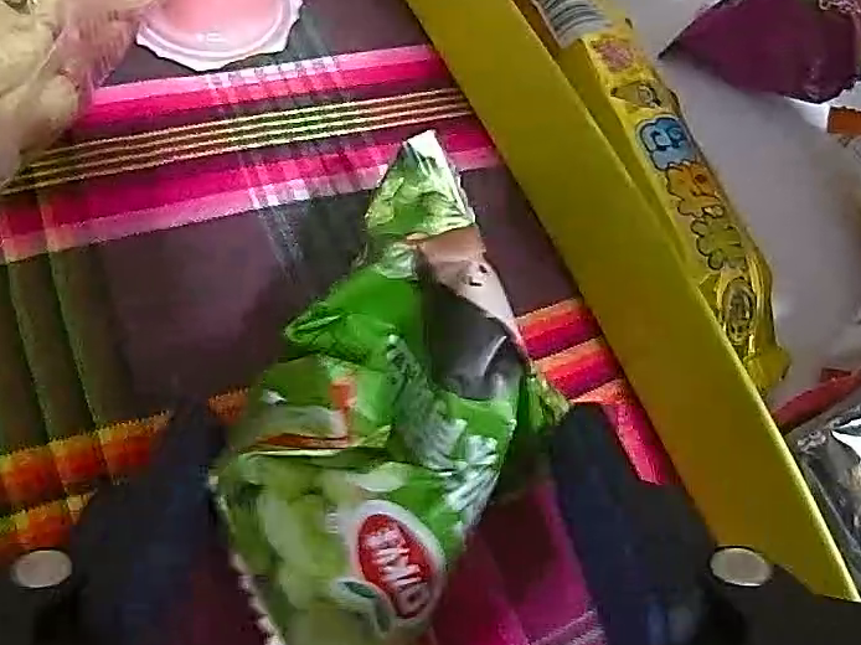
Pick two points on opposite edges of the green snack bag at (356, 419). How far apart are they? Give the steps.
True size ≈ 3.7 cm
Edge pixels: (274, 367), (487, 502)
Apparent size = √((487 − 274)² + (502 − 367)²) = 252 px
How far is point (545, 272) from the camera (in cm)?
16.6
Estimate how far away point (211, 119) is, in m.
0.163
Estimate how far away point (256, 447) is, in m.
0.105
